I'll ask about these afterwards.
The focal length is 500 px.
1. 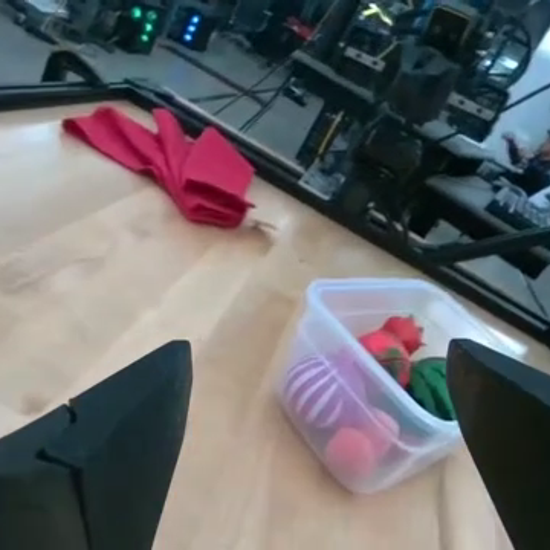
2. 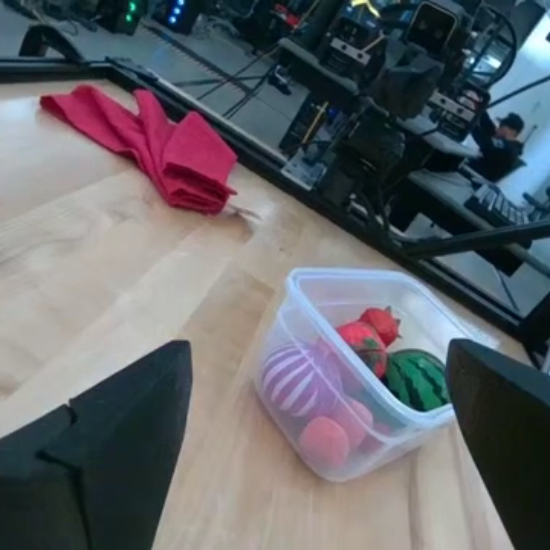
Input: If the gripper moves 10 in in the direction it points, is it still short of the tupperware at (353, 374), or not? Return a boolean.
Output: false
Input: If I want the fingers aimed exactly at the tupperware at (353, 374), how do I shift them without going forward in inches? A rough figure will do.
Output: right by 1, then down by 3
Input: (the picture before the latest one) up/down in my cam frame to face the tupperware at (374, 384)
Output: down
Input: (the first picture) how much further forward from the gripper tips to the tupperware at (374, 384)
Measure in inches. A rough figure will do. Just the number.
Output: 5
